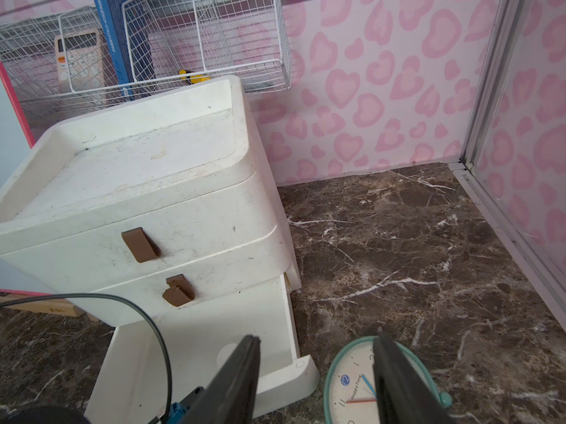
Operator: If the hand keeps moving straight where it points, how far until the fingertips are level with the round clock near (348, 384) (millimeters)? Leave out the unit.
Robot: 102
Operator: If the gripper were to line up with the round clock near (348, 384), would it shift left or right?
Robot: right
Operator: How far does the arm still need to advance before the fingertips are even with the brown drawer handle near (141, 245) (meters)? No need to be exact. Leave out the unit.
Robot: 0.14
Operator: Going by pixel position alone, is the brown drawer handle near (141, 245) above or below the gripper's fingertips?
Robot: above
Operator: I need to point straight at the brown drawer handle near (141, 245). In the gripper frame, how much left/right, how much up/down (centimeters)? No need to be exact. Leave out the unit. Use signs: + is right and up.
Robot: [-17, -5]
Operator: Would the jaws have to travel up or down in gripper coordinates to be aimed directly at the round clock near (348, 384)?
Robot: down
